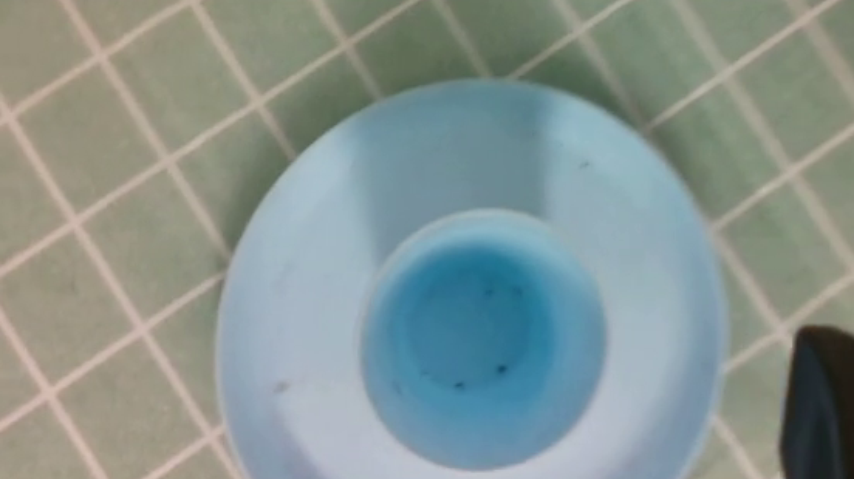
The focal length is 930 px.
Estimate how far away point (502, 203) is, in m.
0.38
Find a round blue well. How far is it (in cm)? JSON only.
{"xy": [480, 340], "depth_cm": 37.4}
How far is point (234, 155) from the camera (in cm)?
37.8
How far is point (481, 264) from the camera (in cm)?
37.8
